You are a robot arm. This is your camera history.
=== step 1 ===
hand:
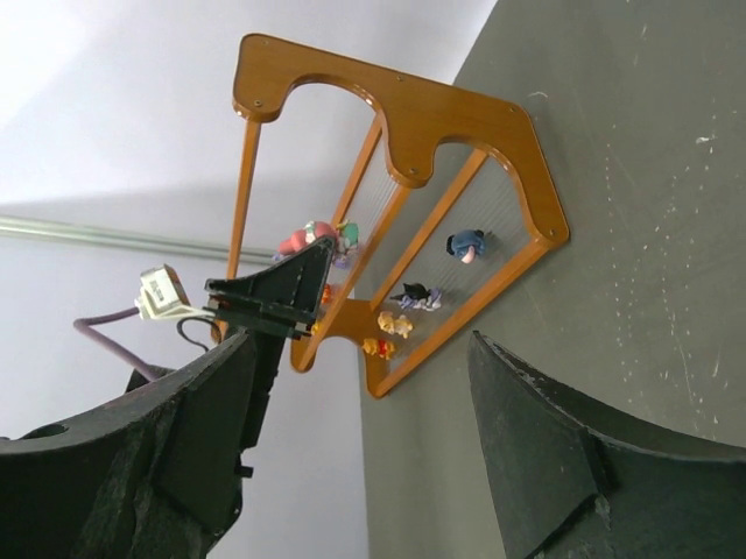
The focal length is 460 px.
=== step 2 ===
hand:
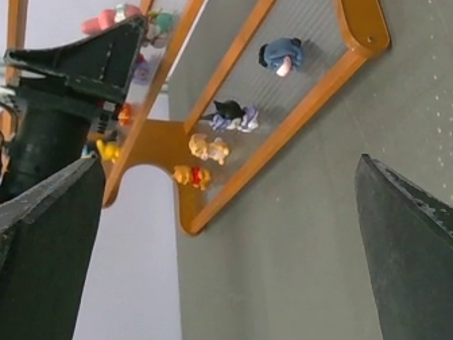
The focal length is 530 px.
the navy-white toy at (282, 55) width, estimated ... 0.046 m
